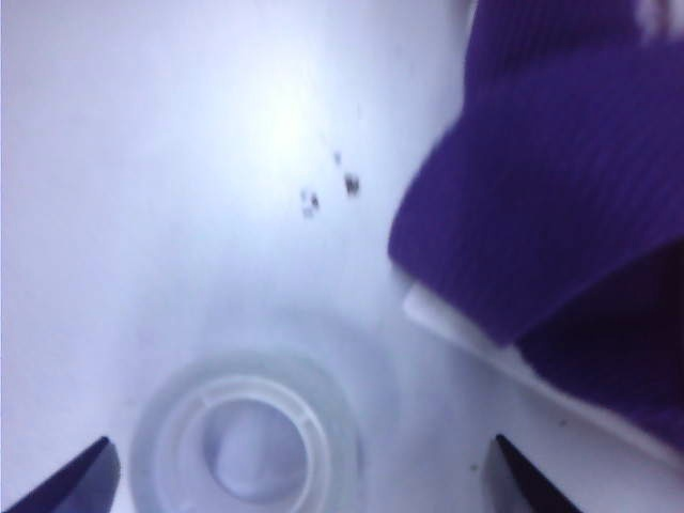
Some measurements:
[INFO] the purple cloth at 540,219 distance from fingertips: 6.2 cm
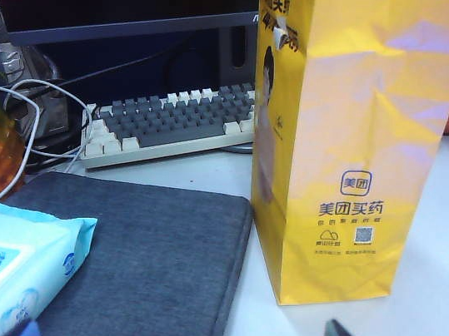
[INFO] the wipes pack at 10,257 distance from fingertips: 24.4 cm
